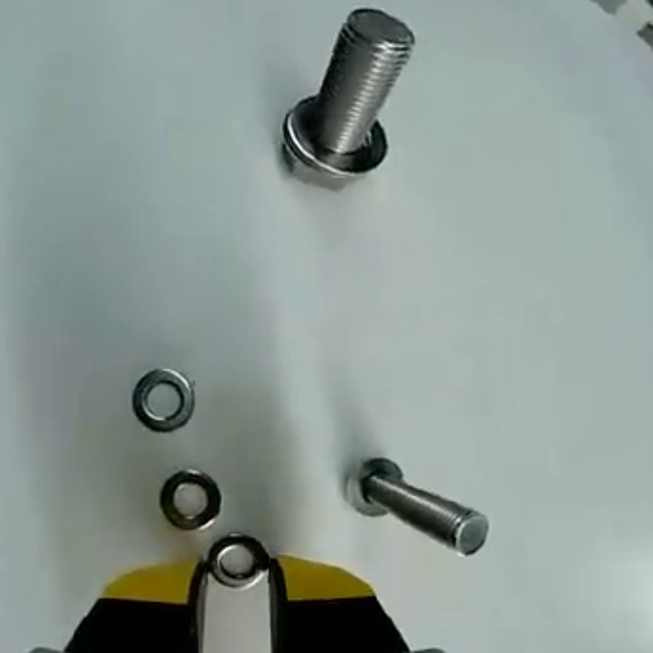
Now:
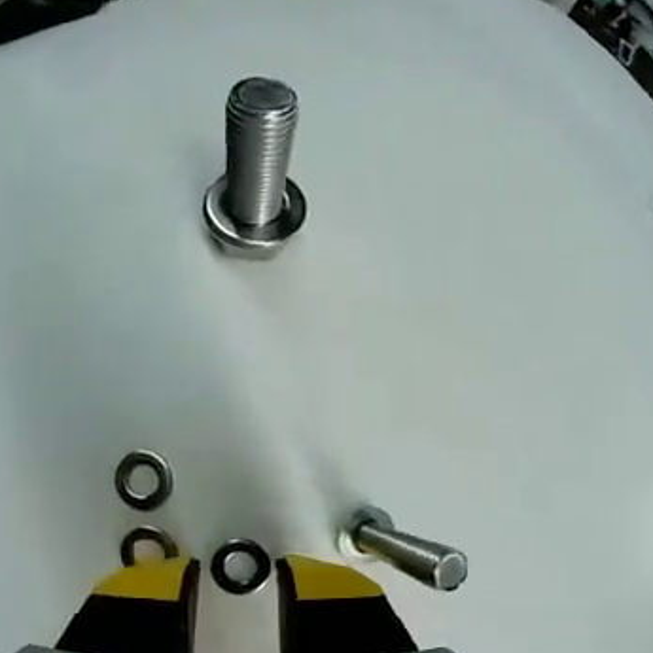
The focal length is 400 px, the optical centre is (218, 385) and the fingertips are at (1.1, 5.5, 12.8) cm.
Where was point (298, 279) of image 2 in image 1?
[361, 216]
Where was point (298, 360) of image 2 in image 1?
[345, 301]
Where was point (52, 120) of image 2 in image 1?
[137, 16]
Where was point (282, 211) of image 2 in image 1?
[363, 146]
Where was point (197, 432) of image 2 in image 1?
[228, 359]
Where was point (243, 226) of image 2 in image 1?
[321, 150]
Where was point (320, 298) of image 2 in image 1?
[382, 244]
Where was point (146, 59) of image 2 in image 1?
out of view
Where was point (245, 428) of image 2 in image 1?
[277, 361]
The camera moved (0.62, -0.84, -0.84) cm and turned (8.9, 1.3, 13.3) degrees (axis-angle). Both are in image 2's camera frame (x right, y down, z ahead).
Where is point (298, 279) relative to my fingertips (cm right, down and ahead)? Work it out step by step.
Match in image 1: (361, 216)
Lens distortion: too large to triangulate
Depth: about 14.6 cm
Right of the camera: about 3.0 cm
Down from the camera: about -4.0 cm
Offset = (right, down, depth) - fingertips = (3.0, -4.0, 14.6) - (1.1, 5.5, 12.8) = (1.9, -9.5, 1.8) cm
Between the fingers? no
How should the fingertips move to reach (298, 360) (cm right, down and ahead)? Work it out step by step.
Match in image 1: (345, 301)
Lens distortion: too large to triangulate
Depth: about 13.9 cm
Right of the camera = (x - centre x) * depth / focal length = (298 - 218) * 13.9 / 400 = 2.8 cm
Down from the camera = (y - centre y) * depth / focal length = (360 - 385) * 13.9 / 400 = -0.9 cm
Offset = (right, down, depth) - fingertips = (2.8, -0.9, 13.9) - (1.1, 5.5, 12.8) = (1.7, -6.4, 1.1) cm
Between the fingers? no
